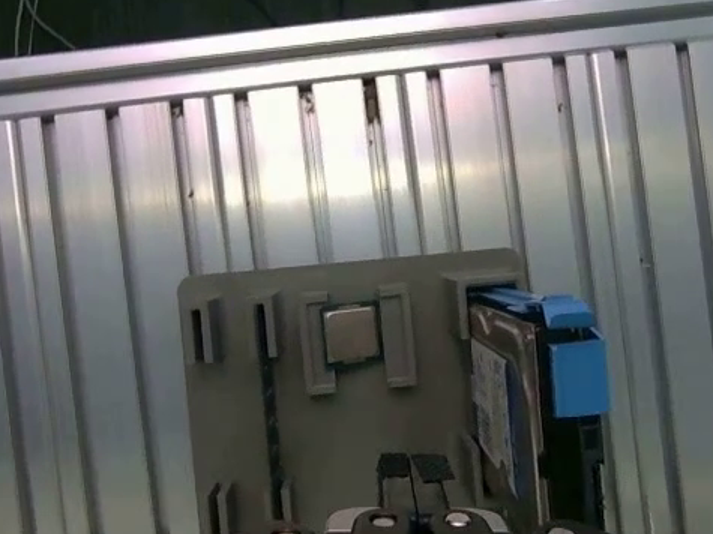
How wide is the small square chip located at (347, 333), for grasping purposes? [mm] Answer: roughly 32 mm
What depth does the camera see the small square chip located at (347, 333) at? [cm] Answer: Close to 35.0 cm.
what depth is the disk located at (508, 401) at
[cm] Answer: Somewhere near 25.6 cm.
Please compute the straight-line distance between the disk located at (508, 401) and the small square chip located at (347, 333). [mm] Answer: Somewhere around 120 mm.
